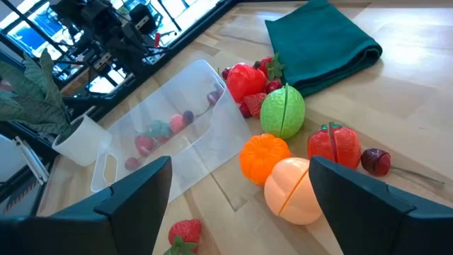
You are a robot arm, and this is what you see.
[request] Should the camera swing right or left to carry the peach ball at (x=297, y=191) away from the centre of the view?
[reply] Left.
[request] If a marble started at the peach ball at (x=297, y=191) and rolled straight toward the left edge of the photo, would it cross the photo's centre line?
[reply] Yes.
